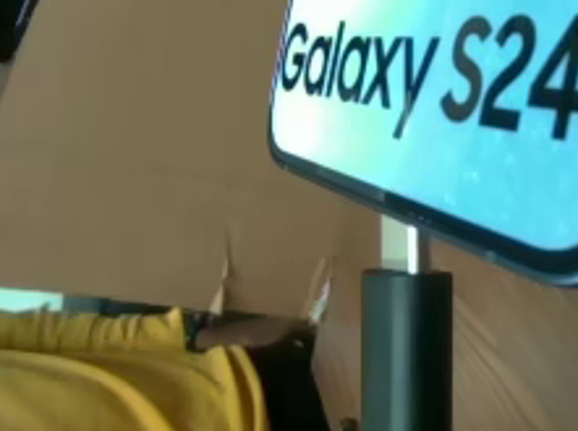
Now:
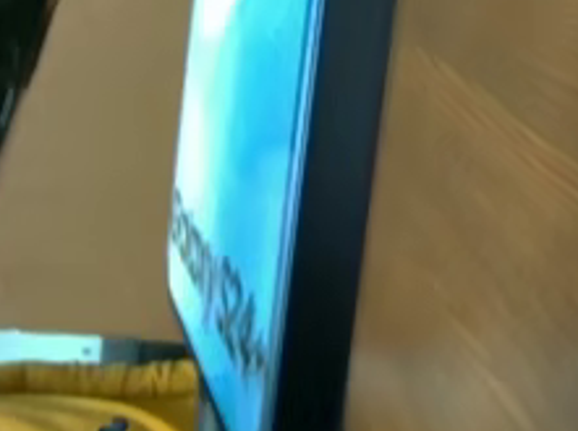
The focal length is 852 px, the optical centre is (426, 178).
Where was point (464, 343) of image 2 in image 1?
[465, 322]
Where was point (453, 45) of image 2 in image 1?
hidden
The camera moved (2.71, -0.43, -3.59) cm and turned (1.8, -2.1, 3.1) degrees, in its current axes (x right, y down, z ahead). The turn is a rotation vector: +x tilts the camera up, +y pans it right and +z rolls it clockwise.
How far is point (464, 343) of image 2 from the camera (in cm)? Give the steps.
Same point in image 1: (465, 322)
Lens distortion: small
Without the rotation = (465, 322) rotated by (-1.8, 2.1, -3.1) degrees = (505, 347)
Disparity in x = 505 - 464 = 41 px
Pixels from centre = 505 - 426 = 79 px
Depth = (focal length × move right - pixels from centre × move ahead) / disparity = (852 × 2.71 - 79 × (-3.59)) / 41 = (2308.92 - (-283.61)) / 41 = 2592.53 / 41 = 63.2 cm
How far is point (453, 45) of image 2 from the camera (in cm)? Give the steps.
Same point in image 1: hidden, so can't triangulate
Estimated depth ≈ 73.5 cm
